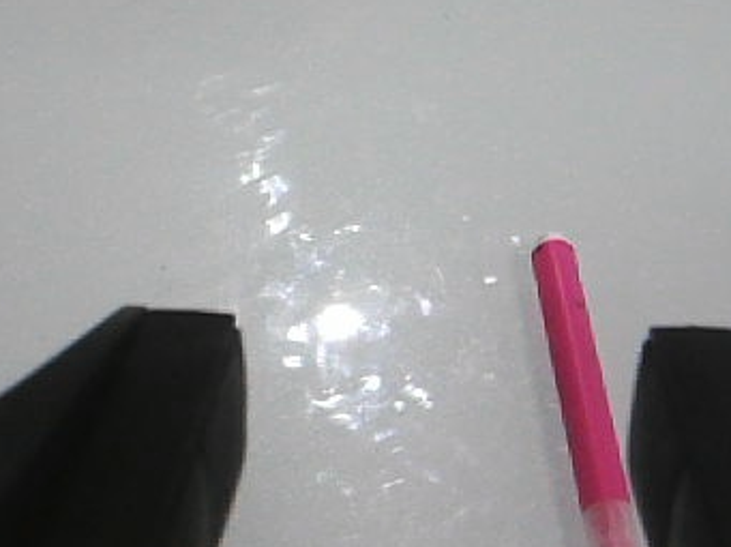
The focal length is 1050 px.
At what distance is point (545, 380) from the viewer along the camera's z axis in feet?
1.158

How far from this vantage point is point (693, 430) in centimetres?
9.4

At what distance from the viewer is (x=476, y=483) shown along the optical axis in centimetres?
33.8

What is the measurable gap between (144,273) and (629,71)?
207mm

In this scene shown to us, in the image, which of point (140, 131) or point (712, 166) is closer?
point (712, 166)

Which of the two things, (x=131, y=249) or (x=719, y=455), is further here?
(x=131, y=249)

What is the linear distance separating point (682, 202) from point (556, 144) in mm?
54

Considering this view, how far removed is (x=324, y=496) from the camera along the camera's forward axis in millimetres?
341

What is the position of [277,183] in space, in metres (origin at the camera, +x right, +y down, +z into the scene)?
(-0.034, -0.035, 0.408)

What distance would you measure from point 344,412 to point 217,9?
0.665 ft

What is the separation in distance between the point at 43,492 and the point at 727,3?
41.4cm

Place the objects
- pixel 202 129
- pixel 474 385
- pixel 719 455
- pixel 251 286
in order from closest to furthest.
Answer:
pixel 719 455
pixel 474 385
pixel 251 286
pixel 202 129

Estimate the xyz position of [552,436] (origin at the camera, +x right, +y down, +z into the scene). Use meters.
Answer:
(0.060, 0.052, 0.343)

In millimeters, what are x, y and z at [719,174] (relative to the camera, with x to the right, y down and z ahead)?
(134, -37, 389)

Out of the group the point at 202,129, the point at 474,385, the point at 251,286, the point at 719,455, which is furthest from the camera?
the point at 202,129

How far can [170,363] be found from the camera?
0.349 feet

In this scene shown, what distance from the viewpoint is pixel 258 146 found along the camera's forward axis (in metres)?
0.419

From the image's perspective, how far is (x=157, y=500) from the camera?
8.9cm

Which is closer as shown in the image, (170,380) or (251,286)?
(170,380)

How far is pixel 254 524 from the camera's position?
13.36 inches

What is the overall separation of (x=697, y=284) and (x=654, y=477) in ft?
0.908

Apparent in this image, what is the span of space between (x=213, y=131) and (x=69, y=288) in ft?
0.271

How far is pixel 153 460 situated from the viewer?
3.70 inches
